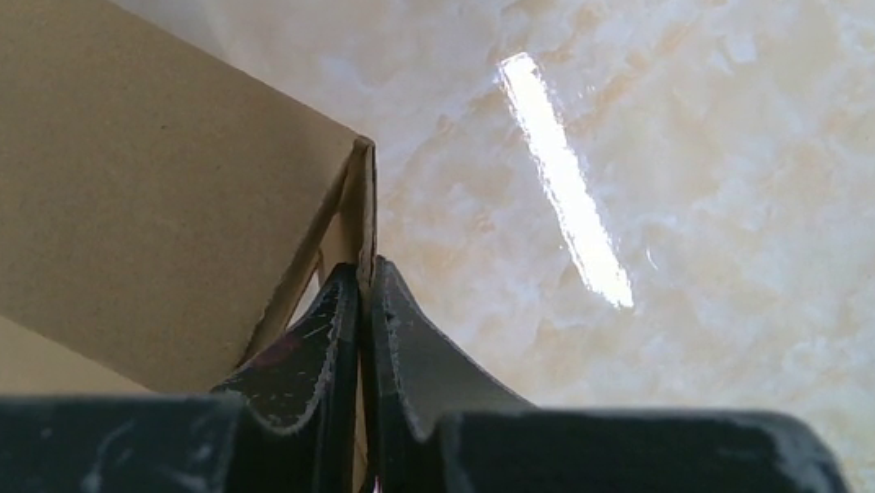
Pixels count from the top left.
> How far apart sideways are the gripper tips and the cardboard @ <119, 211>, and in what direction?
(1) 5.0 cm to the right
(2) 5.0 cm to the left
(2) 5.0 cm to the left
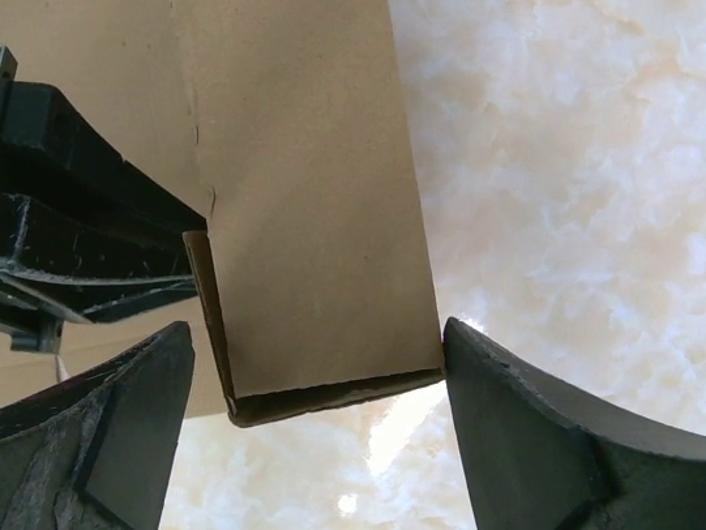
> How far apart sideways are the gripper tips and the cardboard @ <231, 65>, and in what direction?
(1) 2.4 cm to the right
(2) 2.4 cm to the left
(2) 2.4 cm to the left
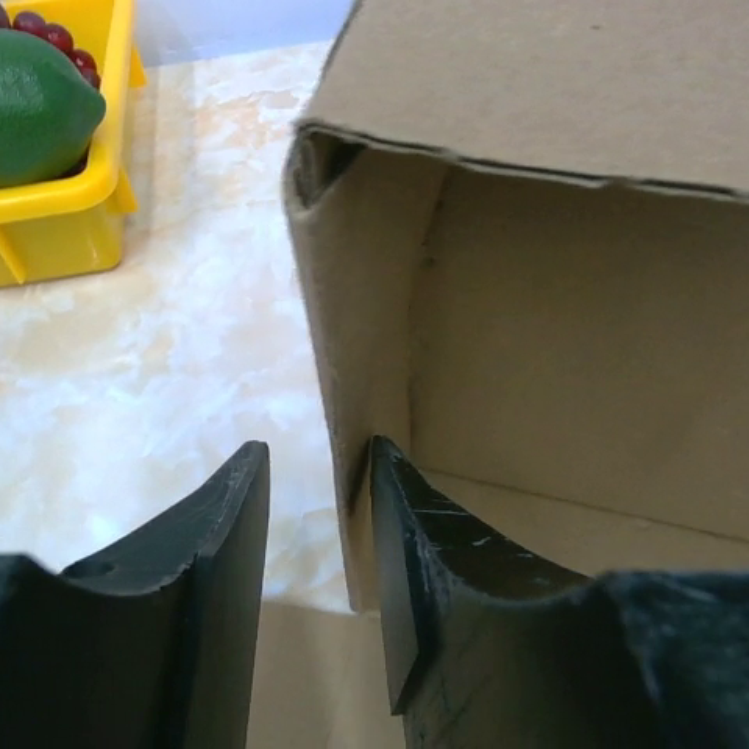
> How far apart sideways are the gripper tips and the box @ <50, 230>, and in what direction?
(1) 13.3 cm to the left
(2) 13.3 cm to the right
(1) 13.3 cm to the left
